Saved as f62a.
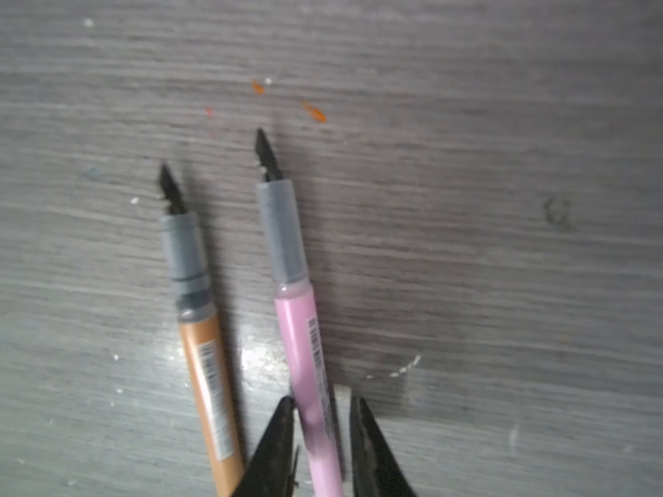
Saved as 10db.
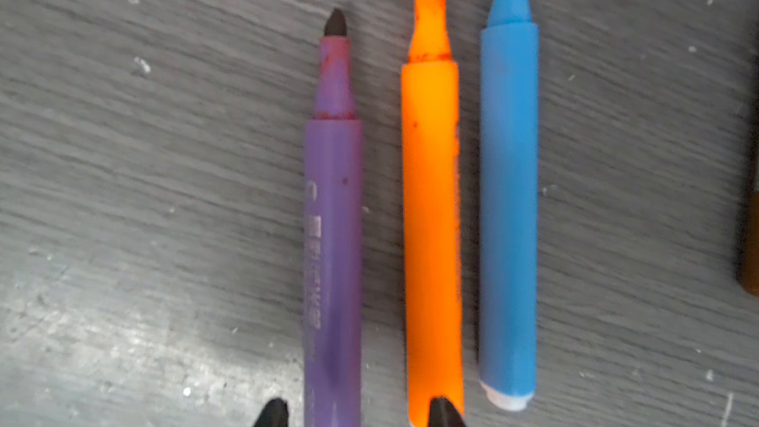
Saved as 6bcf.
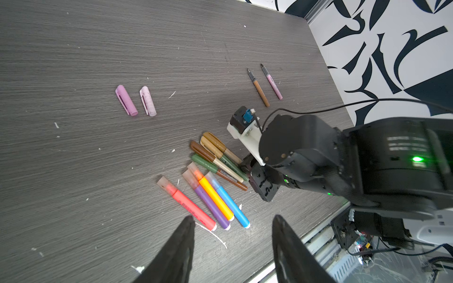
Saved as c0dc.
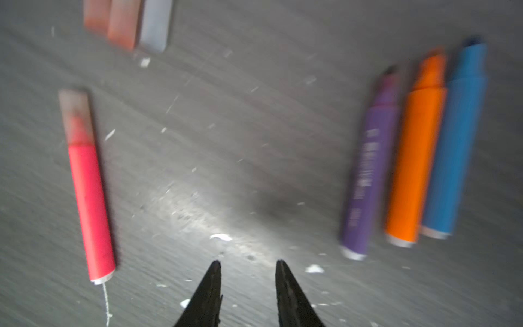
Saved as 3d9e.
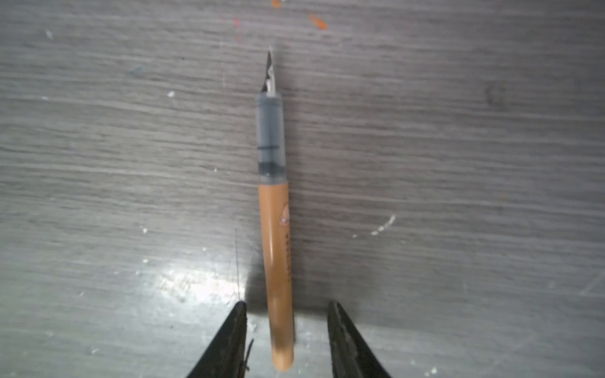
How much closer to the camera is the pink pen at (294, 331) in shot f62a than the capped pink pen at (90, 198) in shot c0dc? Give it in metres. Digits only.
0.050
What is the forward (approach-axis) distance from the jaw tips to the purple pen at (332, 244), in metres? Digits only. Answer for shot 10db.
0.033
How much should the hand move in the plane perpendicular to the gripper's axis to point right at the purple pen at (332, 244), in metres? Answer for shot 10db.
0.007 left / 0.018 up
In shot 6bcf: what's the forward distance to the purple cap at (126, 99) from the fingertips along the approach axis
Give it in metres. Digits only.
0.232
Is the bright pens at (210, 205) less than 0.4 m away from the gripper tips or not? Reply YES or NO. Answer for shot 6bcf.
YES
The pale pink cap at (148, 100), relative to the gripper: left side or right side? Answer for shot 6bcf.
left
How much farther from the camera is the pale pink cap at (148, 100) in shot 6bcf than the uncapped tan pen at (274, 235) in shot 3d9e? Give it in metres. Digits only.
0.229
